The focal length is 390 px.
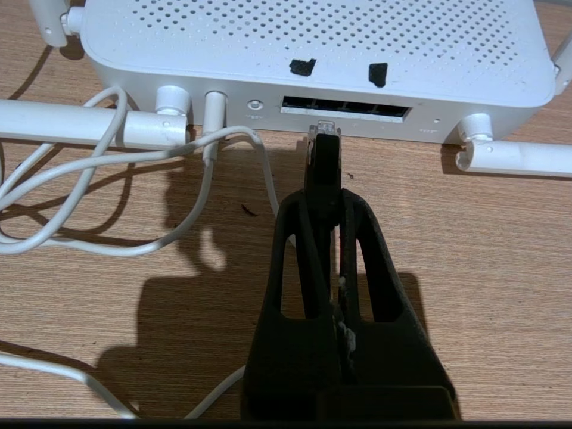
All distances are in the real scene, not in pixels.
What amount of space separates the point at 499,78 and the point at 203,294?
15.3 cm

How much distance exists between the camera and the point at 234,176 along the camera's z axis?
0.560 feet

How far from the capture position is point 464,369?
0.514 feet

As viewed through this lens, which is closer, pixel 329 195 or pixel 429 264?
pixel 329 195

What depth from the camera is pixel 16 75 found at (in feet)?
0.591

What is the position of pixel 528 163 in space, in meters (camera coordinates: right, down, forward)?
(0.105, -0.022, 0.165)

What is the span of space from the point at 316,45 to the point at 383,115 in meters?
0.042

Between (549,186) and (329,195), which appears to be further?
(549,186)

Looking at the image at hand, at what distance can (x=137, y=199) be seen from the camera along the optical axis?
0.165 metres

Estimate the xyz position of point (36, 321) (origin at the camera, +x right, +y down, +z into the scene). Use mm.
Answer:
(-94, 40, 144)

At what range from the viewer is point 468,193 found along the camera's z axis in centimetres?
18.8

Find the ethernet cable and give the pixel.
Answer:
[325,126]

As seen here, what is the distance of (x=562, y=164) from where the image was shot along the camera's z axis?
0.168 metres

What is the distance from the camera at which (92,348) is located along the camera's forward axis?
142 mm

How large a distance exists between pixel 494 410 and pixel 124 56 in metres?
0.201

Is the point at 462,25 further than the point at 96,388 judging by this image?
Yes

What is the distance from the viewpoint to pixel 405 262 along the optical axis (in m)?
0.171

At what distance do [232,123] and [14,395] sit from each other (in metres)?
0.134
